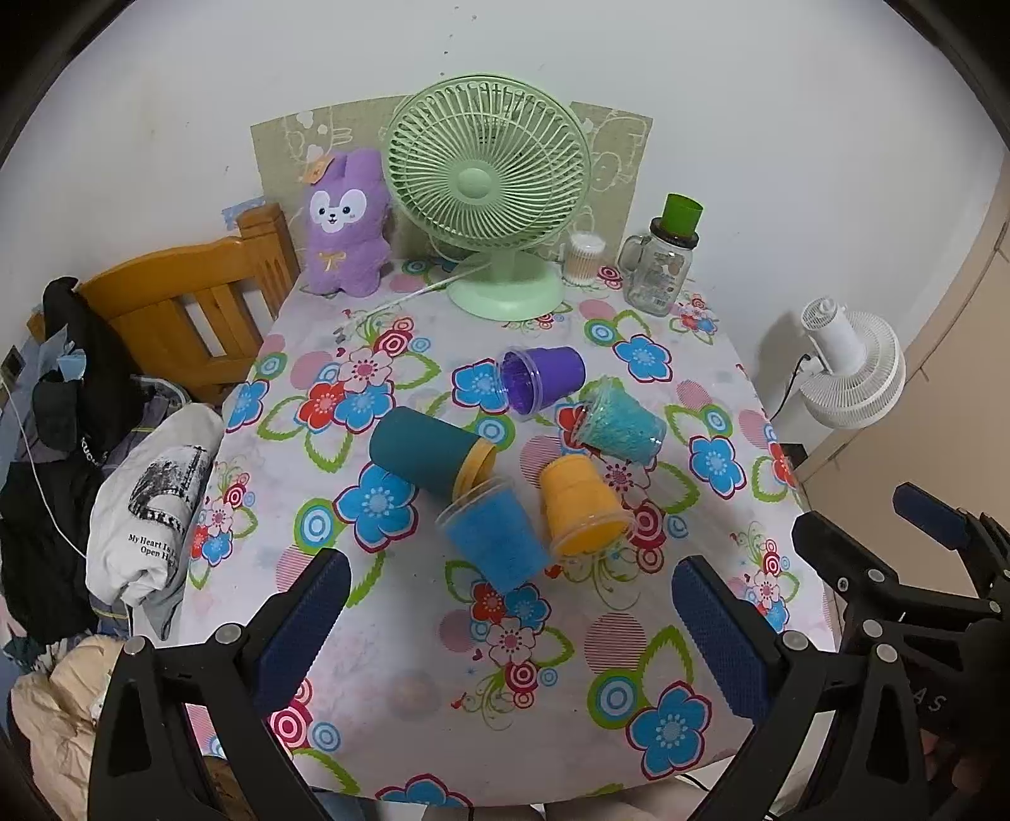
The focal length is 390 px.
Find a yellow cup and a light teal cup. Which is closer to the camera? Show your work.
Yellow cup: pixel (581, 506), depth ~ 30.0 cm
Light teal cup: pixel (622, 420), depth ~ 36.0 cm
Depths: 30.0 < 36.0
Closer: yellow cup
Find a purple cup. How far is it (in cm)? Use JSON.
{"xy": [545, 377], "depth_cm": 37.8}
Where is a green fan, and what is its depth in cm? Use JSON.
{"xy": [490, 190], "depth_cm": 31.7}
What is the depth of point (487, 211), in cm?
34.1
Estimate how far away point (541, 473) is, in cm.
35.0
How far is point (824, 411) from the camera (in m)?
0.608
